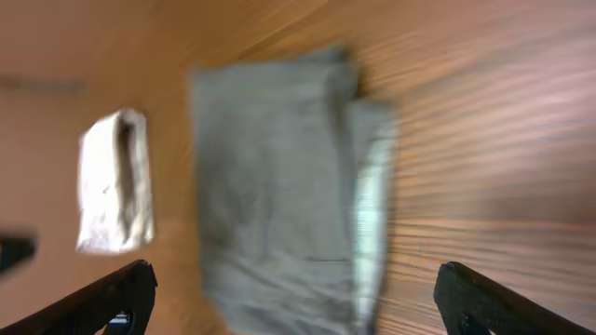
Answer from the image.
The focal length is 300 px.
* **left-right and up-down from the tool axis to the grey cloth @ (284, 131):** 13 millimeters left; 27 millimeters down
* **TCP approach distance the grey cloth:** 230 millimeters
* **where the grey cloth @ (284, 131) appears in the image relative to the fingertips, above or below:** above
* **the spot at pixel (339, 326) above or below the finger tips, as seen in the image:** below
